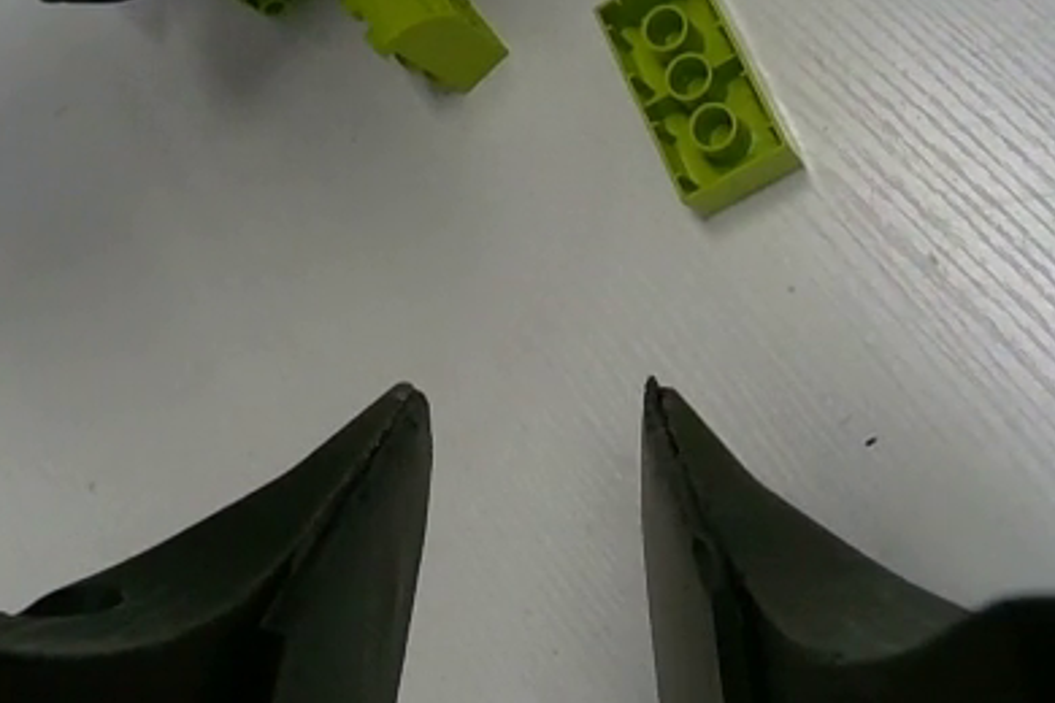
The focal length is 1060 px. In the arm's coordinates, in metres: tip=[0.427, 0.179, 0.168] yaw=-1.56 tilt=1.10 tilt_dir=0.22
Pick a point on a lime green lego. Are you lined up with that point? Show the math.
Lime green lego: at (715, 125)
Going straight down, the gripper lands at: (762, 446)
Offset right in the picture ≈ -0.008 m
Offset up in the picture ≈ 0.086 m
Picture right, in the arm's axes = (cos(yaw), sin(yaw)) = (cos(-1.56), sin(-1.56)) = (0.011, -1.000)
Picture up, in the arm's axes = (-sin(yaw), cos(yaw)) = (1.000, 0.011)
Move = offset right × picture right + offset up × picture up = -0.008 × (0.011, -1.000) + 0.086 × (1.000, 0.011) = (0.086, 0.009) m
New position = tip + move = (0.427, 0.179) + (0.086, 0.009) = (0.513, 0.188) m
Distance to move = √(0.086² + 0.009²) = 0.086 m
Lined up (within 0.02 m)? 0.086 ≥ 0.02, so no
